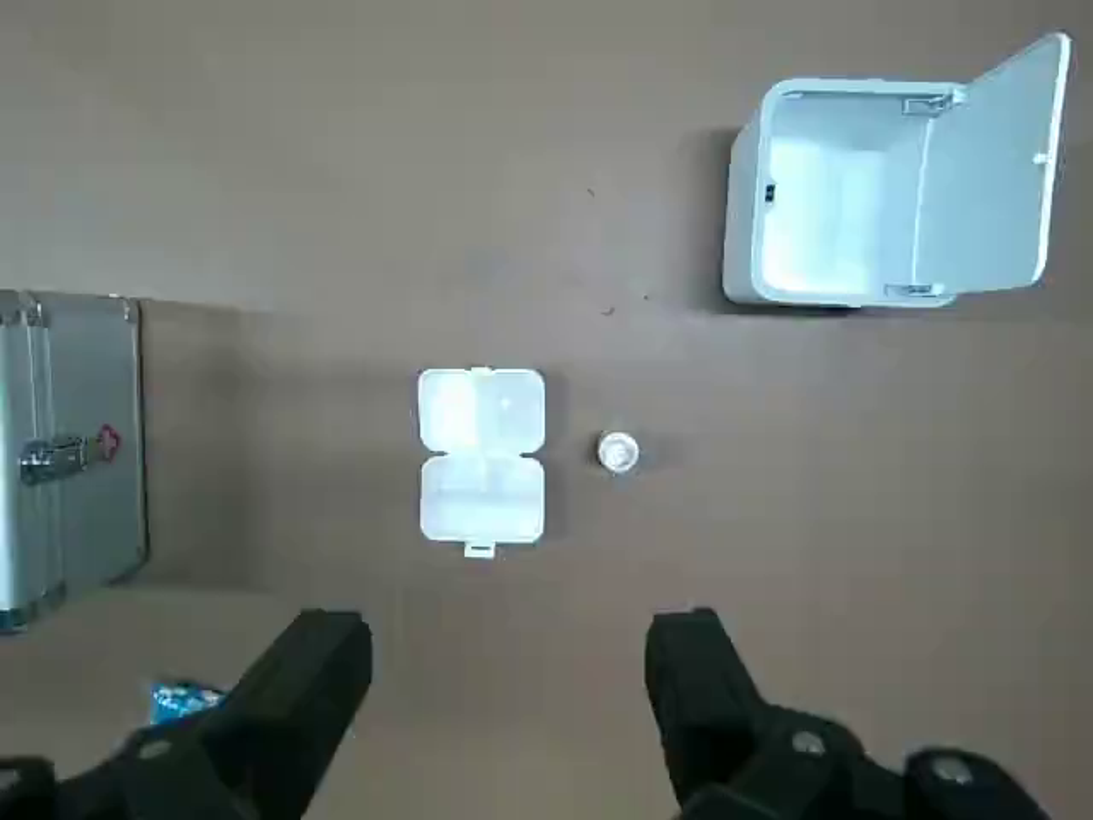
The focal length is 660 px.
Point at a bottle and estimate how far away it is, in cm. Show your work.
Pixel: (615, 450)
Opposite edges: (595, 452), (641, 452)
Size in pixels = 641 − 595 = 46 px
Physical size ≈ 3.9 cm
Distance = focal length × physical size ÷ size in pixels = 660 × 3.9 ÷ 46 = 56.0 cm
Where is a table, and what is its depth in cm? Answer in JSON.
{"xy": [257, 169], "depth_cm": 57.2}
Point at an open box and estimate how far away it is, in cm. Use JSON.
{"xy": [484, 456], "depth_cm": 58.7}
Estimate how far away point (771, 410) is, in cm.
58.7
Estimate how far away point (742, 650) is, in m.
0.619
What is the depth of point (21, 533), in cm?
47.1
